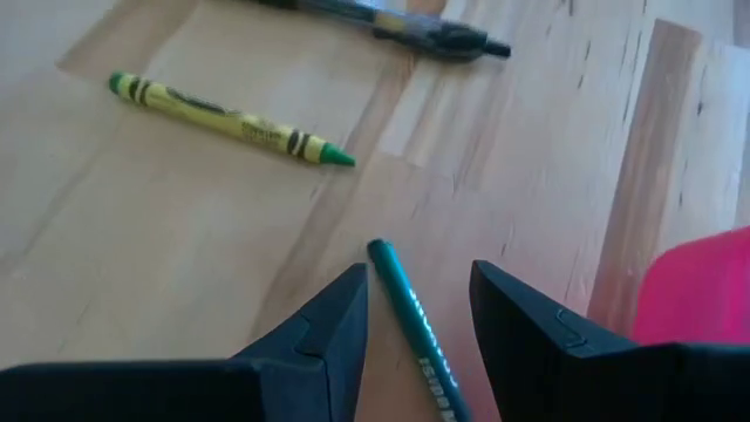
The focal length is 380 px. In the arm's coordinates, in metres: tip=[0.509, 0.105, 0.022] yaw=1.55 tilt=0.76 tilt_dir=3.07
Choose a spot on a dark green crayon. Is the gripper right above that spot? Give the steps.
Dark green crayon: at (413, 319)
Where the gripper would land: (413, 286)
Error right in the image ≈ -0.001 m
Error up in the image ≈ -0.010 m
Image right, in the arm's axes = (cos(yaw), sin(yaw)) = (cos(1.55), sin(1.55)) = (0.021, 1.000)
Image up, in the arm's axes = (-sin(yaw), cos(yaw)) = (-1.000, 0.021)
Move = error right × image right + error up × image up = -0.001 × (0.021, 1.000) + (-0.010) × (-1.000, 0.021) = (0.010, -0.001) m
Goal = tip + move = (0.509, 0.105) + (0.010, -0.001) = (0.519, 0.104) m
Length of the move = √(0.010² + (-0.001)²) = 0.010 m
Lined up (within 0.02 m)? 0.010 < 0.02, so yes
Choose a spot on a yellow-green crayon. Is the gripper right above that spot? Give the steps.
Yellow-green crayon: at (231, 117)
Where the gripper would land: (413, 286)
Error right in the image ≈ -0.063 m
Error up in the image ≈ 0.057 m
Image right, in the arm's axes = (cos(yaw), sin(yaw)) = (cos(1.55), sin(1.55)) = (0.021, 1.000)
Image up, in the arm's axes = (-sin(yaw), cos(yaw)) = (-1.000, 0.021)
Move = error right × image right + error up × image up = -0.063 × (0.021, 1.000) + 0.057 × (-1.000, 0.021) = (-0.058, -0.062) m
Goal = tip + move = (0.509, 0.105) + (-0.058, -0.062) = (0.451, 0.043) m
Length of the move = √((-0.058)² + (-0.062)²) = 0.085 m
Lined up (within 0.02 m)? 0.085 ≥ 0.02, so no
